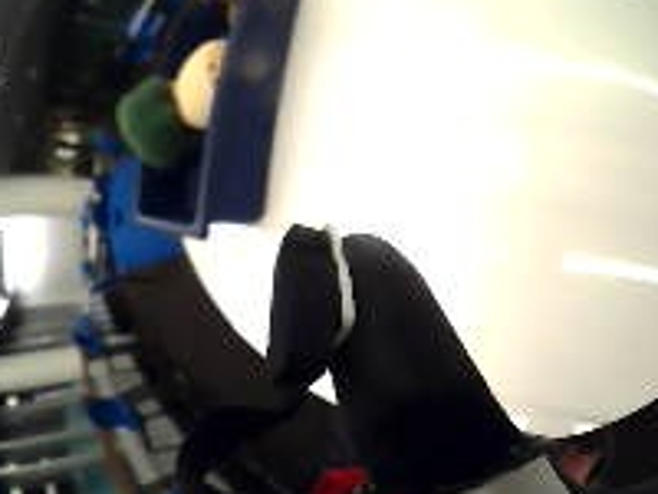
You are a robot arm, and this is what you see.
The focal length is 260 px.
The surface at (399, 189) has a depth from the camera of 0.219 meters.
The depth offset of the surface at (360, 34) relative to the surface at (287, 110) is -0.054 meters.
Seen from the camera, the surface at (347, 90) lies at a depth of 0.231 meters.
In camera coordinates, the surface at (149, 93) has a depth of 0.247 meters.
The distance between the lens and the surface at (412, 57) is 0.194 meters.
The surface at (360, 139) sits 0.231 meters from the camera.
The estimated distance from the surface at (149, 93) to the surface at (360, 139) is 0.281 meters.
